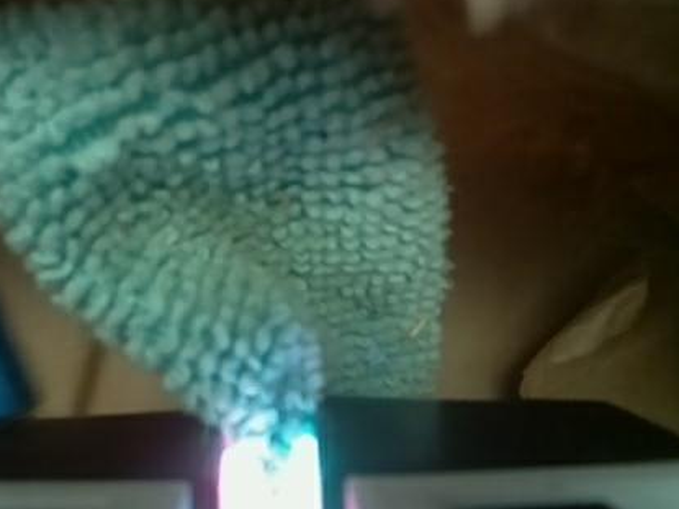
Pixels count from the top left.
The camera's distance to the spot at [481, 259] comes out to 129mm.
The distance from the spot at [558, 311] to the spot at [72, 367] is 112mm.
The spot at [72, 367] sits 107mm from the camera.
Between the spot at [558, 326] and the spot at [481, 259], the distance is 26mm.
The distance between the lens and the spot at [524, 341] is 134mm.
The range from the camera to the spot at [643, 154] is 126mm.
